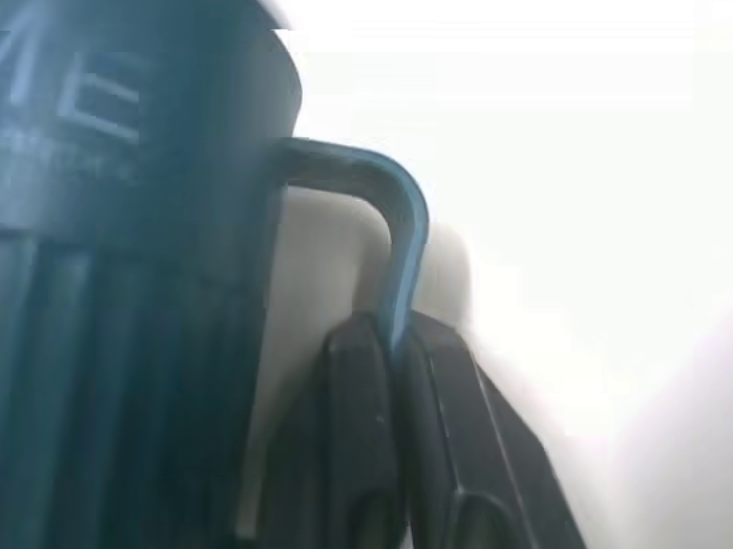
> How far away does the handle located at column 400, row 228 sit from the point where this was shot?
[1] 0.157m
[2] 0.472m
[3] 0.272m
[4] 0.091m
4
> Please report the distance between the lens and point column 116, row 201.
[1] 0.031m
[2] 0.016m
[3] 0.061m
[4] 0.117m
3
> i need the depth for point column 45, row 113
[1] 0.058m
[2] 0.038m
1
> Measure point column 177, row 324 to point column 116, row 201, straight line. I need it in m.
0.016m
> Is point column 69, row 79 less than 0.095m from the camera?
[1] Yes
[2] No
1
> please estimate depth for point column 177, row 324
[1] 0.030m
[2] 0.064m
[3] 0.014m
2
